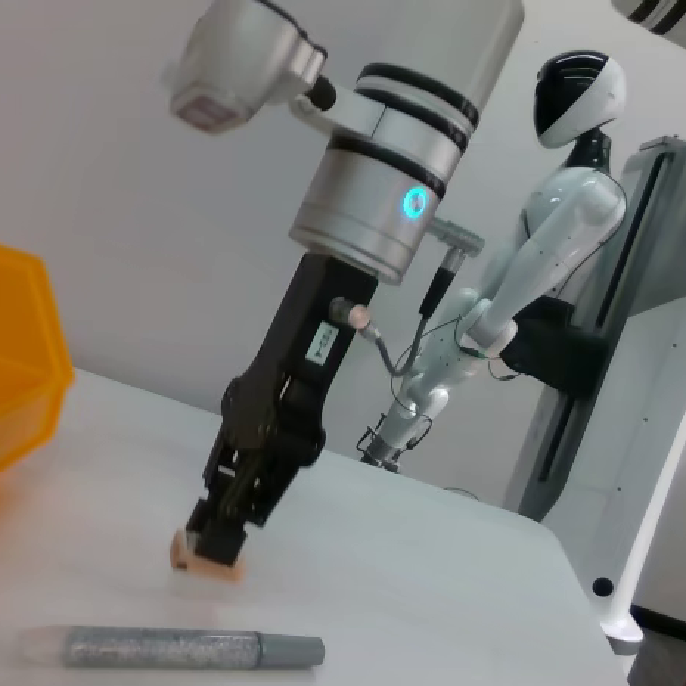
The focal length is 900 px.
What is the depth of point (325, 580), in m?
0.489
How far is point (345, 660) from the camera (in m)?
0.409
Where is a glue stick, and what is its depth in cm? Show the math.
Position in the image: (180, 646)
Edge pixels: (18, 646), (323, 651)
Size in pixels = √((323 - 18)² + (651 - 646)²) = 305 px
Physical size ≈ 12.8 cm
Depth = focal length · physical size / size in pixels = 900 · 12.8 / 305 = 37.8 cm
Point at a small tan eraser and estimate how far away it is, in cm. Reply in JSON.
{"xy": [208, 567], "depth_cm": 43.4}
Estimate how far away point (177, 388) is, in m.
0.802
